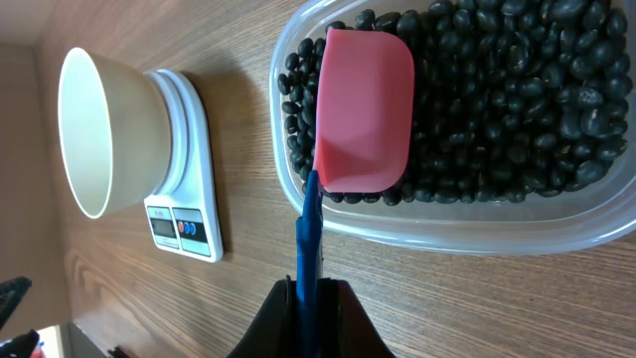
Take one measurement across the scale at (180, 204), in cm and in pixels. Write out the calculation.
Actual span: about 21.4 cm
Edge pixels: (164, 70), (187, 255)
Span in pixels = sqrt((187 - 164)^2 + (255 - 70)^2) = 186 px
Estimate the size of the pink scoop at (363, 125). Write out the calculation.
Actual span: about 6.5 cm
Edge pixels: (359, 191), (369, 32)
Span in pixels = sqrt((369 - 359)^2 + (191 - 32)^2) = 159 px
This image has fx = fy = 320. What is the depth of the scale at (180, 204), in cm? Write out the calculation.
Depth = focal length * actual span / span in pixels = 320 * 21.4 / 186 = 36.8 cm
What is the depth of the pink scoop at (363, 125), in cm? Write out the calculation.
Depth = focal length * actual span / span in pixels = 320 * 6.5 / 159 = 13.1 cm
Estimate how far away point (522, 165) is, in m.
0.138
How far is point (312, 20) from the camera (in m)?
0.160
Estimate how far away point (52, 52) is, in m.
0.746
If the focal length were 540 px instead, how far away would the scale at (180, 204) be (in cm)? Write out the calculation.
Depth = focal length * actual span / span in pixels = 540 * 21.4 / 186 = 62.1 cm
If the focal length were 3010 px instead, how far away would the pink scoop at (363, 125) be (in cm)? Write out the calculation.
Depth = focal length * actual span / span in pixels = 3010 * 6.5 / 159 = 123.1 cm
